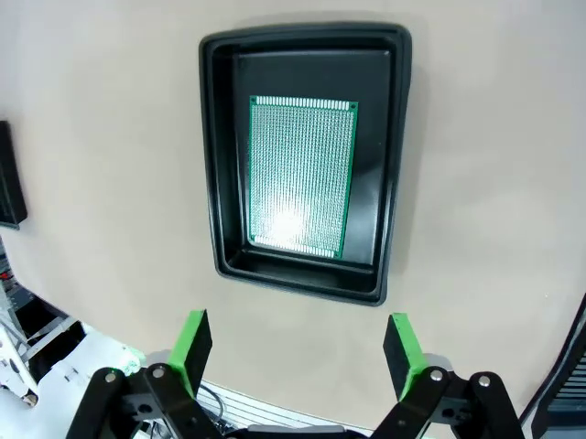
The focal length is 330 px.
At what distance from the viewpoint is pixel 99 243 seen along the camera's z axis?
1.181ft

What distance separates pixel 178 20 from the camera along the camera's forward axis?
22.3cm

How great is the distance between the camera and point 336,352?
11.76 inches

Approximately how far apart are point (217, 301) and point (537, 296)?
0.984ft

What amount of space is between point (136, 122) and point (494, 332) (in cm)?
37.7

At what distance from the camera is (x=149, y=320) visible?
38.1 cm

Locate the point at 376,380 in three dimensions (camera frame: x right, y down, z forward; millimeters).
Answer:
(83, 154, 297)

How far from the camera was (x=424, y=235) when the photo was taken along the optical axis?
23.0 cm

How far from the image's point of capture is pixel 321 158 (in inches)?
9.14

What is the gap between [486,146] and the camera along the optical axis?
0.630ft

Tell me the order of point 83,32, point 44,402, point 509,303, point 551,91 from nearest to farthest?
point 551,91 < point 509,303 < point 83,32 < point 44,402

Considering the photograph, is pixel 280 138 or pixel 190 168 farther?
pixel 190 168

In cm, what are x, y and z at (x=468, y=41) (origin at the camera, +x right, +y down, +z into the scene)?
(11.5, -12.2, 16.9)

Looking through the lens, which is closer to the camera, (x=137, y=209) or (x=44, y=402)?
(x=137, y=209)

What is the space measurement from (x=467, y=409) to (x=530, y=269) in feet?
0.602

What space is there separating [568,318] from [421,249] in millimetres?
162

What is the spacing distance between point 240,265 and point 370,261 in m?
0.105

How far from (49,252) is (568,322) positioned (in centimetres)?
67.1

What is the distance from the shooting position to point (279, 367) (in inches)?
13.06

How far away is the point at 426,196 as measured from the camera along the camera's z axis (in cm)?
22.0

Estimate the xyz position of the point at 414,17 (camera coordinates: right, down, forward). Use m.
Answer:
(0.080, -0.138, 0.175)

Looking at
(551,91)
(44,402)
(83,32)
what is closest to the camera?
(551,91)

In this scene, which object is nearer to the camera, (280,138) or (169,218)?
(280,138)
